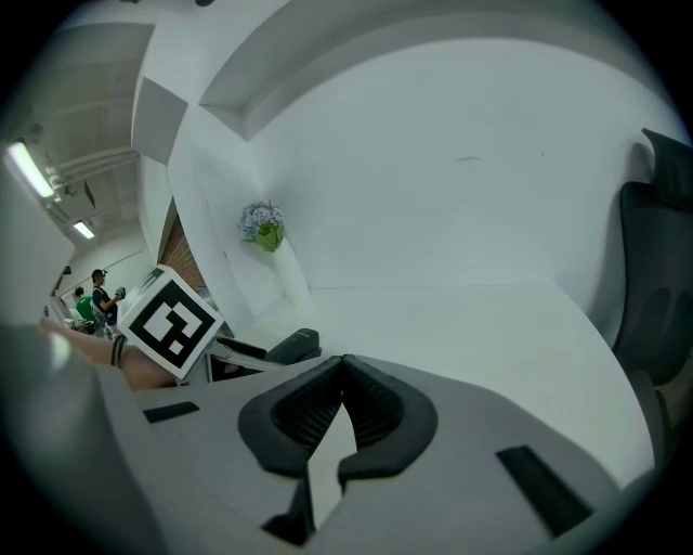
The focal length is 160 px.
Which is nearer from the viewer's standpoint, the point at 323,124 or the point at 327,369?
the point at 327,369

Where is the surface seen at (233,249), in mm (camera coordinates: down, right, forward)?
(-71, -324, 413)

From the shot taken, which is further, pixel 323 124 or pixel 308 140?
pixel 308 140

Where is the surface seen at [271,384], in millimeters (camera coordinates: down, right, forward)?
(55, -37, 69)

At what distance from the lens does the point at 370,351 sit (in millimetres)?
265

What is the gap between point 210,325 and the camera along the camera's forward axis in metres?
0.11

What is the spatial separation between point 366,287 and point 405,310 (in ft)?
0.51

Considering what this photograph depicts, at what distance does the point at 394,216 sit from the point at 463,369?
320 mm

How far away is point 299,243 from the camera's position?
0.51 metres

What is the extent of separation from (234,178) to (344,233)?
1.267 feet

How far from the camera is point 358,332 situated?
0.32 meters

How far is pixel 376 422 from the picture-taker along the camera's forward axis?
0.07 meters

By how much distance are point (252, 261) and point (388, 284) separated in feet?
1.34

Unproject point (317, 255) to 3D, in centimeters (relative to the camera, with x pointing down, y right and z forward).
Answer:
(-6.0, -8.8, 49.8)

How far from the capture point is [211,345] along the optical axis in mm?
122

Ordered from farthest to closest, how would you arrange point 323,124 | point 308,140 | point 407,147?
point 308,140
point 323,124
point 407,147

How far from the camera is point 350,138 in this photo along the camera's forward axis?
1.015ft

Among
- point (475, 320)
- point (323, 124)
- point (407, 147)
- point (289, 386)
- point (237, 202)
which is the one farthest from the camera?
point (237, 202)

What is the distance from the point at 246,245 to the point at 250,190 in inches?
7.22

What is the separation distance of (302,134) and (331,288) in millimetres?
458

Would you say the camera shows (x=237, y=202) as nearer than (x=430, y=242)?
No

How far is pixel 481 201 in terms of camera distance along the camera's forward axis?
0.26 metres

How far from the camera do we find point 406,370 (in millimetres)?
82
